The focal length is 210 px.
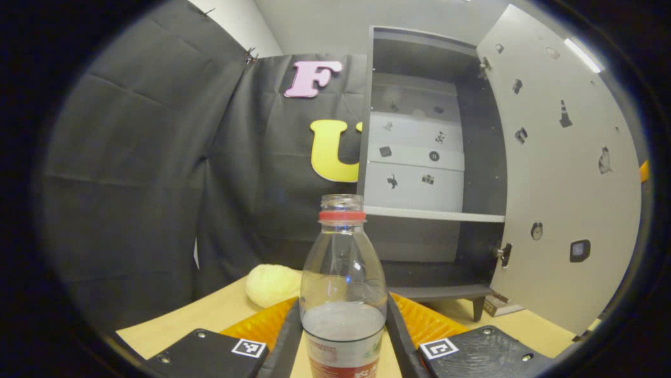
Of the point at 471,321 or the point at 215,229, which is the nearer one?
the point at 471,321

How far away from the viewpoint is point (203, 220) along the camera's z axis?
0.809 metres

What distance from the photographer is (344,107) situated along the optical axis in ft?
2.951

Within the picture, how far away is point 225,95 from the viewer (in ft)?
2.928

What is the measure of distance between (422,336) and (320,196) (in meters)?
0.729

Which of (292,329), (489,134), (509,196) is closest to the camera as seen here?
(292,329)

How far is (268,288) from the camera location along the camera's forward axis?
1.444ft

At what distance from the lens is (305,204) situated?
79.7 cm

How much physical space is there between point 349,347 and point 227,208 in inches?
34.92

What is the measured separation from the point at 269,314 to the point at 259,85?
1204 millimetres

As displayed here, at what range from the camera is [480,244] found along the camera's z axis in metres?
0.433

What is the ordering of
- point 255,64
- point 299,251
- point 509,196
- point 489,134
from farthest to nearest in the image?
point 255,64, point 299,251, point 489,134, point 509,196

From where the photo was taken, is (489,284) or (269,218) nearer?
(489,284)

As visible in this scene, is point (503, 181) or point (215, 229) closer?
point (503, 181)

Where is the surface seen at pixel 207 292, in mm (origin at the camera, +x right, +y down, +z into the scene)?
(-642, 569, 736)

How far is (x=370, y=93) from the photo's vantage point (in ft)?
1.345

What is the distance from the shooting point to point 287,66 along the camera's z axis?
0.983 metres

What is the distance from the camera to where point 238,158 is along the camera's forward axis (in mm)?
848

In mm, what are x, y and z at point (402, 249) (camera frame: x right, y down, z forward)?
(216, 222, 606)

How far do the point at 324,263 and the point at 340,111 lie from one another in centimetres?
90.6

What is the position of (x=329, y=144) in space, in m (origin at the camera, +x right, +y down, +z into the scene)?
(-0.026, -0.208, 0.815)

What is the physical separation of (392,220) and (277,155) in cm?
56.7

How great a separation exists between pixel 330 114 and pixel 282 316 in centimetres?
92.2
